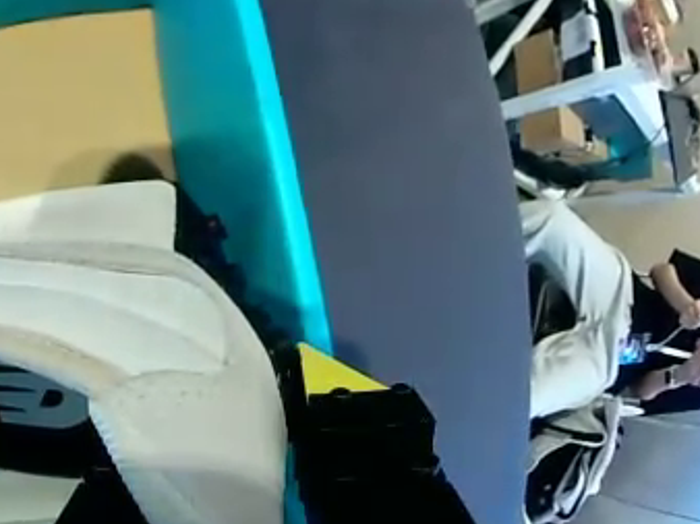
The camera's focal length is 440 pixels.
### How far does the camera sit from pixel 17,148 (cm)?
Approximately 18.5 centimeters.

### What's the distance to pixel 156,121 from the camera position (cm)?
Approximately 22.8 centimeters.

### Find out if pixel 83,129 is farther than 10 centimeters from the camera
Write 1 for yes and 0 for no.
1

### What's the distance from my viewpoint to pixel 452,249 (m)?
Approximately 0.375 meters.

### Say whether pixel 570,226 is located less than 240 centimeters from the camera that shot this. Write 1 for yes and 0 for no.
1

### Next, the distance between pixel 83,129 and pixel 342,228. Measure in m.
Approximately 0.188 meters.

